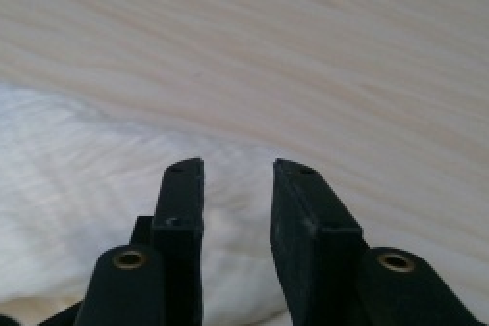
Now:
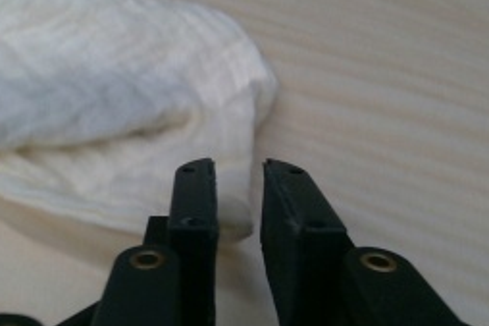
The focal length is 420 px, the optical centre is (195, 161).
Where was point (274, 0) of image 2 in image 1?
[347, 145]
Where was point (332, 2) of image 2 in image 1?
[401, 151]
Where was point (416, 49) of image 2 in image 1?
[481, 209]
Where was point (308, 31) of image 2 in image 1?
[378, 182]
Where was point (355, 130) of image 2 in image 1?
hidden
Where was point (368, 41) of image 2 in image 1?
[435, 197]
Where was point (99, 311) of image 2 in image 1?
on the gripper
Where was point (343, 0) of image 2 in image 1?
[412, 149]
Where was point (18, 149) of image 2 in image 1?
hidden
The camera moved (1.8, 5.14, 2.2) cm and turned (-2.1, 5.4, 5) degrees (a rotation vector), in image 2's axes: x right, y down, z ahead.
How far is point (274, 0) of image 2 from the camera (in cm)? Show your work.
In image 1: (347, 145)
Lens distortion: small
Without the rotation = (347, 145) rotated by (2.1, -5.4, -5) degrees = (301, 119)
Shift in y = 119 - 0 = 119 px
Pixels from centre = 119 - 161 = -42 px
Depth = (focal length * move down - pixels from centre * move ahead) / shift = (420 * 5.14 - (-42) * 2.2) / 119 = (2158.8 - (-92.4)) / 119 = 2251.2 / 119 = 18.9 cm
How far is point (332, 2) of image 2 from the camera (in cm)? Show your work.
In image 1: (401, 151)
Lens distortion: small
Without the rotation = (401, 151) rotated by (2.1, -5.4, -5) degrees = (352, 121)
Shift in y = 121 - 2 = 119 px
Pixels from centre = 121 - 161 = -40 px
Depth = (focal length * move down - pixels from centre * move ahead) / shift = (420 * 5.14 - (-40) * 2.2) / 119 = (2158.8 - (-88)) / 119 = 2246.8 / 119 = 18.9 cm
